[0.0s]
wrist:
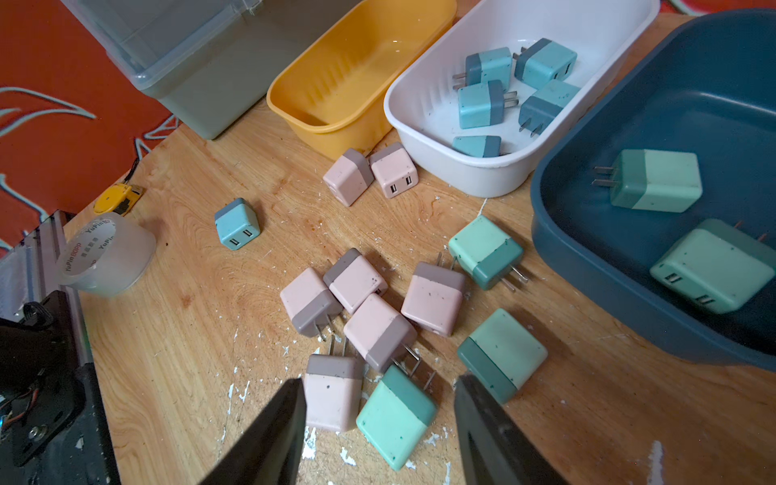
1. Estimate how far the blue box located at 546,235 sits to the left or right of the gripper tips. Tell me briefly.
From here, 11.1cm right.
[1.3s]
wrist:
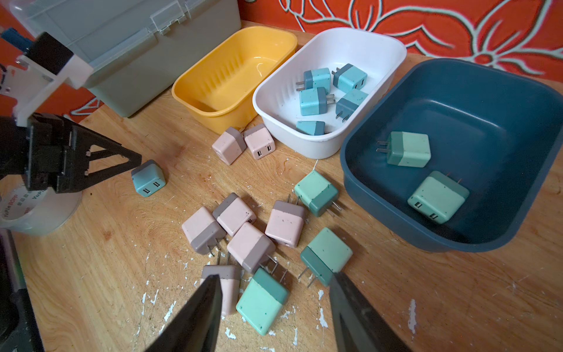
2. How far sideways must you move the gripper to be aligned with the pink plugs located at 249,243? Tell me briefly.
Should be 3.2cm left.
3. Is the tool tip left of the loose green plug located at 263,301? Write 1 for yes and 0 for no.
0
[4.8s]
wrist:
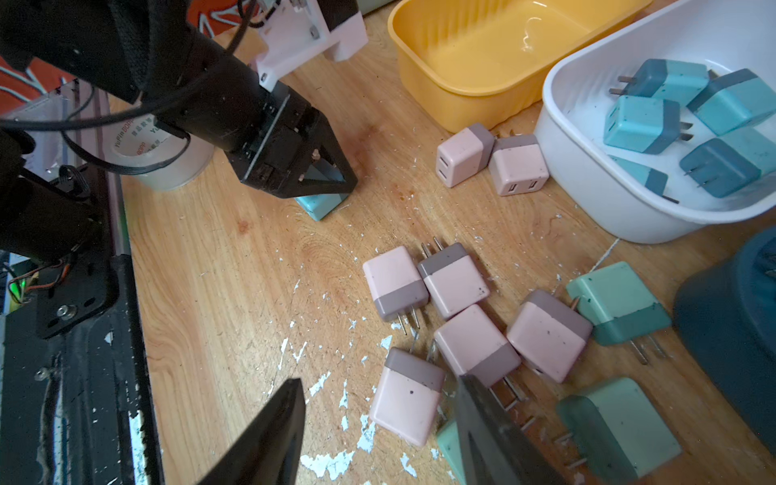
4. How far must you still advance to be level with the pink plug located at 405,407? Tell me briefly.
5.0cm or so.
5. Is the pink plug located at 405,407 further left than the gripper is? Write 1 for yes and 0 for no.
0
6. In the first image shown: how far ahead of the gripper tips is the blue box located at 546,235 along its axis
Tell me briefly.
10.2cm from the fingertips.
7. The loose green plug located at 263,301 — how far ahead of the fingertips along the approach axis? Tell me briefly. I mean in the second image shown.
Close to 6.4cm.
